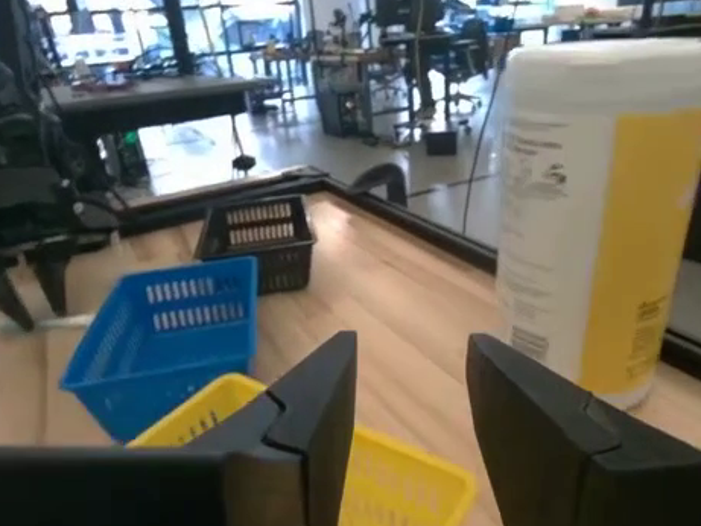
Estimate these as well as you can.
the spot at pixel column 609, row 277 camera distance = 26.1 cm
the spot at pixel column 666, row 184 or the spot at pixel column 251, row 240 in front = the spot at pixel column 666, row 184
farther from camera (the spot at pixel column 364, row 250 vs the spot at pixel column 301, row 272) = the spot at pixel column 364, row 250
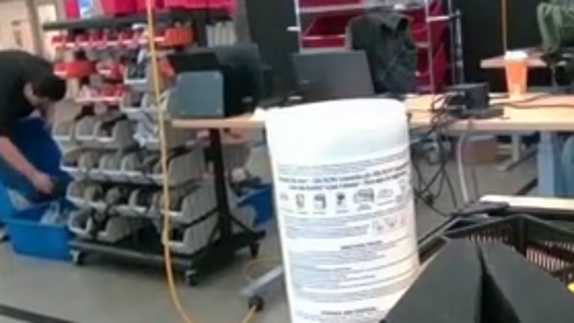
the spot at pixel column 315, row 151 camera distance = 46.8 cm
the spot at pixel column 556, row 231 or the spot at pixel column 482, row 9 in front = the spot at pixel column 556, row 231
farther from camera (the spot at pixel column 387, row 46 vs the spot at pixel column 494, row 114) = the spot at pixel column 387, row 46
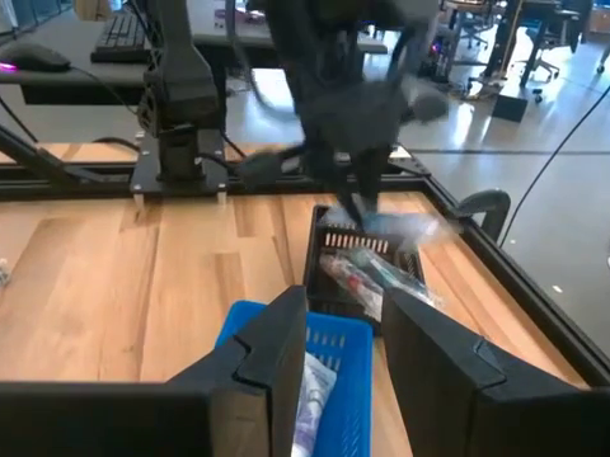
the spot at pixel column 170, row 218 camera distance = 52.4 cm
the spot at pixel column 599, row 205 or the spot at pixel column 515, row 265 in front = the spot at pixel column 515, row 265
farther from camera (the spot at pixel column 75, row 174 vs the spot at pixel column 492, row 32) = the spot at pixel column 492, row 32
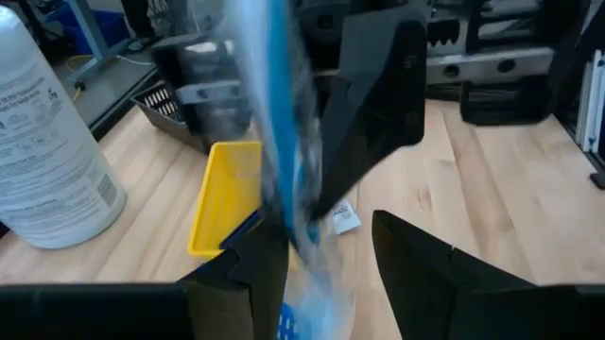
the spot at pixel column 115, row 67 camera distance = 239.7 cm
the spot at pixel column 389, row 147 or the spot at pixel column 372, row 186 in front = the spot at pixel column 389, row 147
farther from camera (the spot at pixel column 129, row 35 vs the spot at pixel column 543, row 62) = the spot at pixel column 129, row 35
